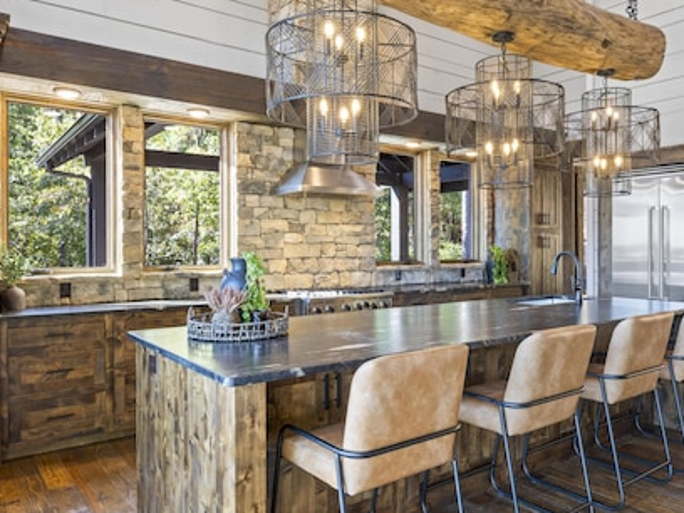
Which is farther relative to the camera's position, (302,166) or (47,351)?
(302,166)

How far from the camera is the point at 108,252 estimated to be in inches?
184

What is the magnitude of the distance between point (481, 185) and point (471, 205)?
3.96 m

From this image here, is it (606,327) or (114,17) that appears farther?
(114,17)

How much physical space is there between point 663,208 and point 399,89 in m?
3.82

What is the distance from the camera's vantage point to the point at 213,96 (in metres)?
4.64

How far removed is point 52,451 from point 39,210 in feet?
5.85

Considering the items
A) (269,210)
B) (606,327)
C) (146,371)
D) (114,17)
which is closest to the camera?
(146,371)

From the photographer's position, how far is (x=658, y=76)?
203 inches

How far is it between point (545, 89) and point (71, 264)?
145 inches

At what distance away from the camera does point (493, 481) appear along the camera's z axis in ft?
9.72

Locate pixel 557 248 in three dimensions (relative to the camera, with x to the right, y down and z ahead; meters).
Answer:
(2.90, -0.10, 7.39)

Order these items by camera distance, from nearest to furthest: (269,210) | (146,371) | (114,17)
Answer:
1. (146,371)
2. (114,17)
3. (269,210)

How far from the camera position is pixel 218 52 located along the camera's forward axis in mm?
4846

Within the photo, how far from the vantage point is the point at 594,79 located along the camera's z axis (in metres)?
5.96

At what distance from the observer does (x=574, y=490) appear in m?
2.94

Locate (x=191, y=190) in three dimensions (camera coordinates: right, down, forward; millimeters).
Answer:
(-1313, -587, 5070)

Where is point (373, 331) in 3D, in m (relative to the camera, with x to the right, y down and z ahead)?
(0.16, 0.36, 2.76)

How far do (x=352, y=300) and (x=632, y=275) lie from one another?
282cm

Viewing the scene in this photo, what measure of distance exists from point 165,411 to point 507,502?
1.75m

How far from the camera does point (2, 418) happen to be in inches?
141

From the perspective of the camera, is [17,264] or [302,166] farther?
[302,166]

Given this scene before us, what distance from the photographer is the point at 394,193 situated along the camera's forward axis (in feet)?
21.8
